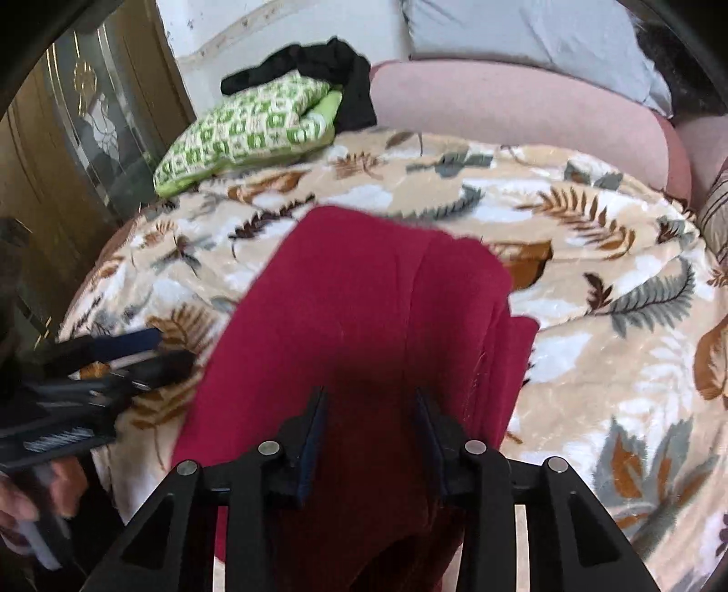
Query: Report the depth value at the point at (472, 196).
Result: Roughly 31.6 cm from the viewpoint.
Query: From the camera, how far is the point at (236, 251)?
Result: Roughly 33.0 cm from the viewpoint.
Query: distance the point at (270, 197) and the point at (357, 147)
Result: The distance is about 22.3 cm.
